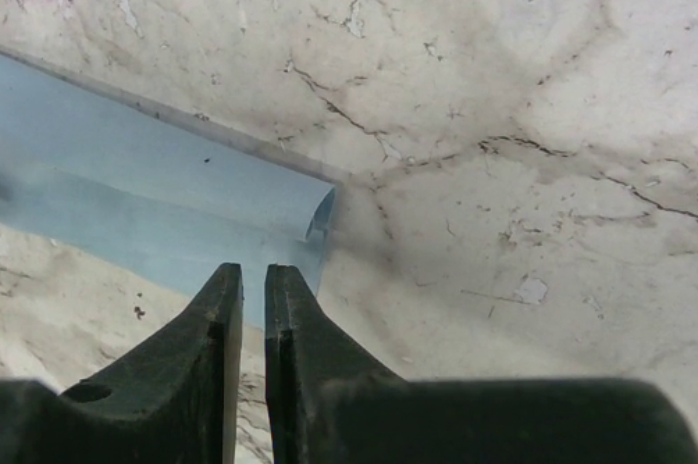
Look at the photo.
What is the lateral distance, with direction, from the gripper tips to the light blue cloth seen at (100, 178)? Reply in plain English.
=> Centering the tool tip on the light blue cloth calls for a sideways translation of 5.0 cm left.
Along the gripper's pointing direction, how far is the fingertip plane from the light blue cloth? Reply in plain English.
=> Counting only the direction the gripper points, the light blue cloth is ahead of the jaw tips by 4.6 cm.
